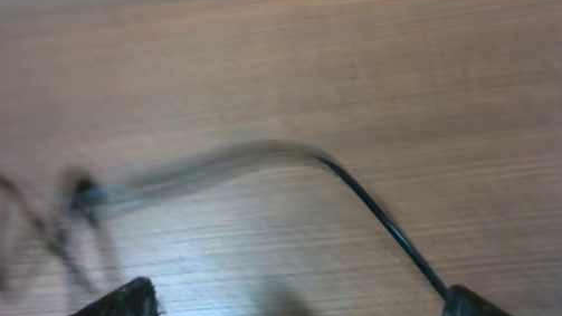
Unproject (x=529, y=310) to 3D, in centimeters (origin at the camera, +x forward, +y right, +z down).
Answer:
(12.6, 9.2, 5.7)

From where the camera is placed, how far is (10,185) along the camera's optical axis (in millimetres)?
191

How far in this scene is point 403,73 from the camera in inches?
6.98

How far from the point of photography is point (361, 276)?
0.465 feet

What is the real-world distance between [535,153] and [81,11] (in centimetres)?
26.0

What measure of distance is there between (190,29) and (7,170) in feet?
0.399

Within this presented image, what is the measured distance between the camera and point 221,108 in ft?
0.614

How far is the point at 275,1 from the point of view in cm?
21.1

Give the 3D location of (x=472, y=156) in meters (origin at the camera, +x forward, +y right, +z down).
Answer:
(0.154, 0.084, -0.001)

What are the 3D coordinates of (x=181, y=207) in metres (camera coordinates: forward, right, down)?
(0.169, -0.045, 0.023)

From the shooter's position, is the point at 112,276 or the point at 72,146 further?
the point at 72,146

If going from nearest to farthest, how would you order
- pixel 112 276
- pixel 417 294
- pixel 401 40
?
pixel 417 294 < pixel 112 276 < pixel 401 40

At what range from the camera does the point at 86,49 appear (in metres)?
0.222

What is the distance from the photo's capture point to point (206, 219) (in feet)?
0.539

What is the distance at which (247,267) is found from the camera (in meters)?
0.152

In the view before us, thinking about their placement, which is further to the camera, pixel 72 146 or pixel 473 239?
pixel 72 146

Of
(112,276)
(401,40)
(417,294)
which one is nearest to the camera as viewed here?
(417,294)

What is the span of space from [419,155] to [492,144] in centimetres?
3.2

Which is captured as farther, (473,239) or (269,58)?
(269,58)

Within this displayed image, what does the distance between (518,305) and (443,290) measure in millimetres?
28

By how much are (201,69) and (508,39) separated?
0.159m

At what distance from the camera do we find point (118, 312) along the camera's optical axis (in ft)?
0.257
